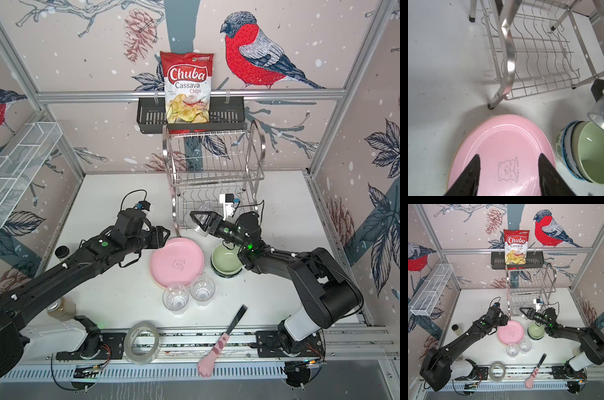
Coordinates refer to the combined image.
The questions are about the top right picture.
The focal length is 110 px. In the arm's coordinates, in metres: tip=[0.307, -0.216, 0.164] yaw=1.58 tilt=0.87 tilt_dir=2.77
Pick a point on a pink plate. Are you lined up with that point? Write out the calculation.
Pink plate: at (497, 135)
Going straight down, the gripper lands at: (480, 146)
Gap right in the image ≈ 0.031 m
Gap up in the image ≈ 0.018 m
Image right, in the arm's axes = (cos(yaw), sin(yaw)) = (cos(1.58), sin(1.58)) = (-0.009, 1.000)
Image up, in the arm's axes = (-sin(yaw), cos(yaw)) = (-1.000, -0.009)
Move = gap right · image right + gap up · image up = 0.031 · (-0.009, 1.000) + 0.018 · (-1.000, -0.009) = (-0.018, 0.031) m
Goal = tip + move = (0.307, -0.216) + (-0.018, 0.031) = (0.289, -0.185) m
Distance to move = √((-0.018)² + 0.031²) = 0.036 m
Lined up (within 0.02 m)? 0.036 ≥ 0.02, so no
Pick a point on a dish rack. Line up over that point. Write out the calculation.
Dish rack: at (507, 51)
Going straight down, the gripper lands at: (480, 146)
Gap right in the image ≈ 0.003 m
Gap up in the image ≈ 0.109 m
Image right, in the arm's axes = (cos(yaw), sin(yaw)) = (cos(1.58), sin(1.58)) = (-0.009, 1.000)
Image up, in the arm's axes = (-sin(yaw), cos(yaw)) = (-1.000, -0.009)
Move = gap right · image right + gap up · image up = 0.003 · (-0.009, 1.000) + 0.109 · (-1.000, -0.009) = (-0.109, 0.002) m
Goal = tip + move = (0.307, -0.216) + (-0.109, 0.002) = (0.198, -0.214) m
Distance to move = √((-0.109)² + 0.002²) = 0.109 m
Lined up before the move (within 0.02 m)? 0.109 ≥ 0.02, so no
